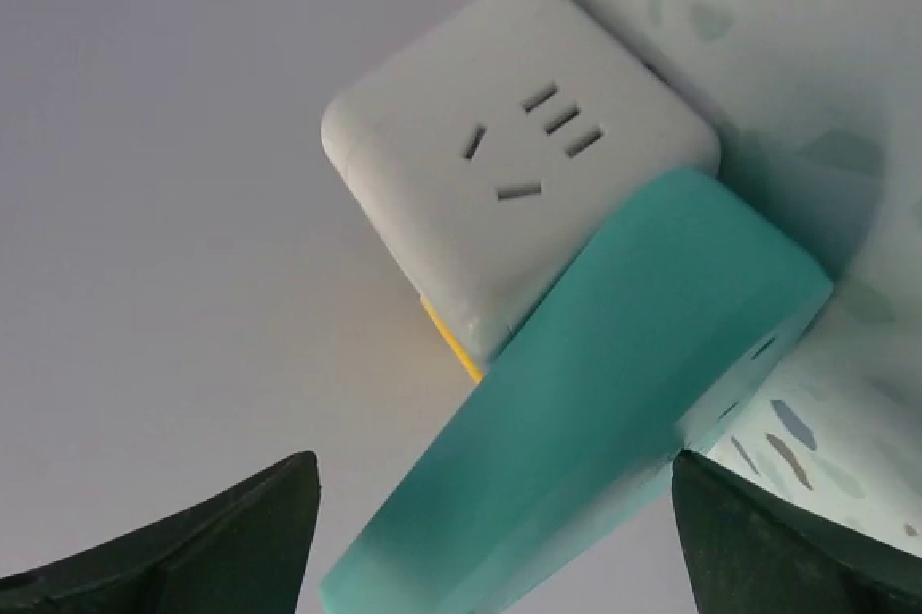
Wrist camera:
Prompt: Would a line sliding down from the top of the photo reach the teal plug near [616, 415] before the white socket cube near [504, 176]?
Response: no

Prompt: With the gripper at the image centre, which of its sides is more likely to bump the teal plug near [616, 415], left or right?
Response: right

